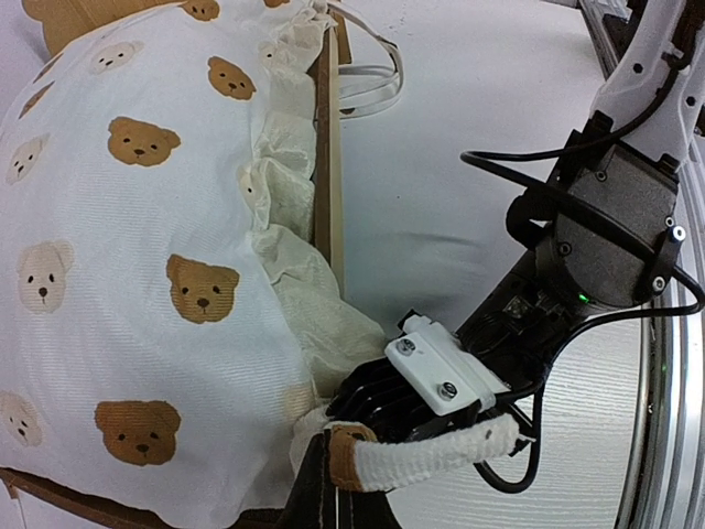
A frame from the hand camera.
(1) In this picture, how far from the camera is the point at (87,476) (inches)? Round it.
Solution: 5 inches
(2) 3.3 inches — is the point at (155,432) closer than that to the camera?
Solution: no
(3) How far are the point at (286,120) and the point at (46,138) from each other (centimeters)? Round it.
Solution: 16 centimeters
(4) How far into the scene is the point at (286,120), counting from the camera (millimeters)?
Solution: 245 millimeters
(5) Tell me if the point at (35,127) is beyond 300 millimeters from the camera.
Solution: no
